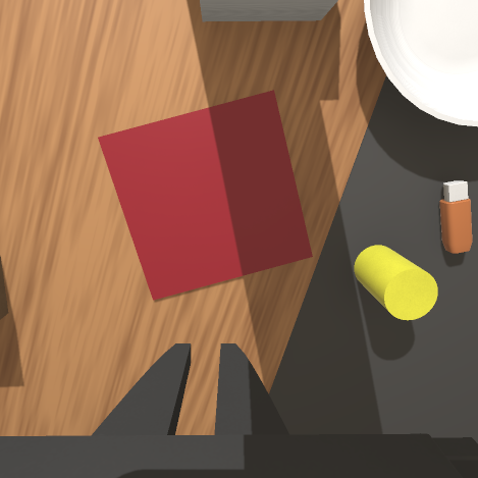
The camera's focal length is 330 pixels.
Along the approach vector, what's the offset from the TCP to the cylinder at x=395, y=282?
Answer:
50mm
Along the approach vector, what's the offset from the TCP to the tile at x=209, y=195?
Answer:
79mm
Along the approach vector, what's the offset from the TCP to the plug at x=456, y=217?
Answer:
78mm
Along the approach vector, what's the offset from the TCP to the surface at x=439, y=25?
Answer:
70mm
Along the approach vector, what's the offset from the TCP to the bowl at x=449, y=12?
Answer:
70mm
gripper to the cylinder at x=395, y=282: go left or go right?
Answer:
Right
